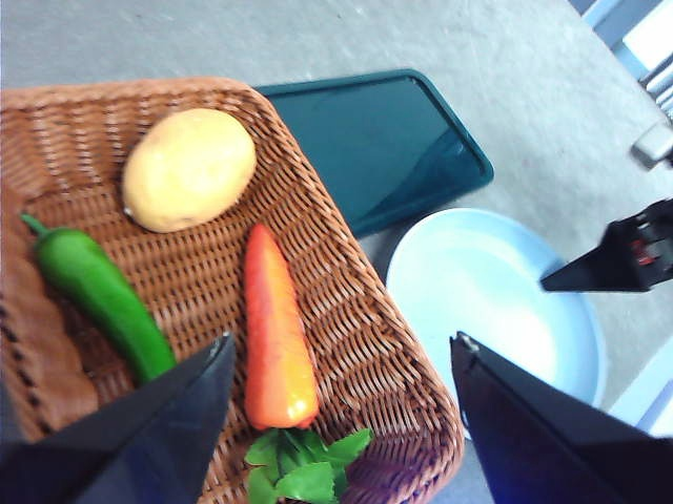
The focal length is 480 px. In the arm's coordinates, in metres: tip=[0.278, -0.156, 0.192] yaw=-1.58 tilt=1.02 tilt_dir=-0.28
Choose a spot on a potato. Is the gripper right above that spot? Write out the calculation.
Potato: at (189, 167)
Going straight down, the gripper lands at: (216, 469)
Gap right in the image ~ -0.052 m
Gap up in the image ~ 0.147 m
Image right, in the arm's axes = (cos(yaw), sin(yaw)) = (cos(-1.58), sin(-1.58)) = (-0.009, -1.000)
Image up, in the arm's axes = (-sin(yaw), cos(yaw)) = (1.000, -0.009)
Move = gap right * image right + gap up * image up = -0.052 * (-0.009, -1.000) + 0.147 * (1.000, -0.009) = (0.147, 0.051) m
Goal = tip + move = (0.278, -0.156) + (0.147, 0.051) = (0.425, -0.105) m
Distance to move = sqrt(0.147**2 + 0.051**2) = 0.156 m
Lined up (within 0.02 m)? 0.156 >= 0.02, so no
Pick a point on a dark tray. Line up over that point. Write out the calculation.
Dark tray: at (368, 141)
Going straight down, the gripper lands at: (216, 469)
Gap right in the image ~ 0.097 m
Gap up in the image ~ 0.299 m
Image right, in the arm's axes = (cos(yaw), sin(yaw)) = (cos(-1.58), sin(-1.58)) = (-0.009, -1.000)
Image up, in the arm's axes = (-sin(yaw), cos(yaw)) = (1.000, -0.009)
Move = gap right * image right + gap up * image up = 0.097 * (-0.009, -1.000) + 0.299 * (1.000, -0.009) = (0.298, -0.100) m
Goal = tip + move = (0.278, -0.156) + (0.298, -0.100) = (0.576, -0.256) m
Distance to move = sqrt(0.298**2 + (-0.100)**2) = 0.314 m
Already lined up (within 0.02 m)? 0.314 >= 0.02, so no
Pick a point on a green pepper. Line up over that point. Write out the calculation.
Green pepper: at (100, 297)
Going straight down, the gripper lands at: (216, 469)
Gap right in the image ~ -0.080 m
Gap up in the image ~ 0.069 m
Image right, in the arm's axes = (cos(yaw), sin(yaw)) = (cos(-1.58), sin(-1.58)) = (-0.009, -1.000)
Image up, in the arm's axes = (-sin(yaw), cos(yaw)) = (1.000, -0.009)
Move = gap right * image right + gap up * image up = -0.080 * (-0.009, -1.000) + 0.069 * (1.000, -0.009) = (0.070, 0.079) m
Goal = tip + move = (0.278, -0.156) + (0.070, 0.079) = (0.348, -0.077) m
Distance to move = sqrt(0.070**2 + 0.079**2) = 0.106 m
Already lined up (within 0.02 m)? 0.106 >= 0.02, so no
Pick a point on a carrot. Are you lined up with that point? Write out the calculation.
Carrot: at (278, 332)
Going straight down, the gripper lands at: (216, 469)
Gap right in the image ~ 0.016 m
Gap up in the image ~ 0.067 m
Image right, in the arm's axes = (cos(yaw), sin(yaw)) = (cos(-1.58), sin(-1.58)) = (-0.009, -1.000)
Image up, in the arm's axes = (-sin(yaw), cos(yaw)) = (1.000, -0.009)
Move = gap right * image right + gap up * image up = 0.016 * (-0.009, -1.000) + 0.067 * (1.000, -0.009) = (0.067, -0.017) m
Goal = tip + move = (0.278, -0.156) + (0.067, -0.017) = (0.345, -0.173) m
Distance to move = sqrt(0.067**2 + (-0.017)**2) = 0.069 m
Lined up (within 0.02 m)? 0.069 >= 0.02, so no
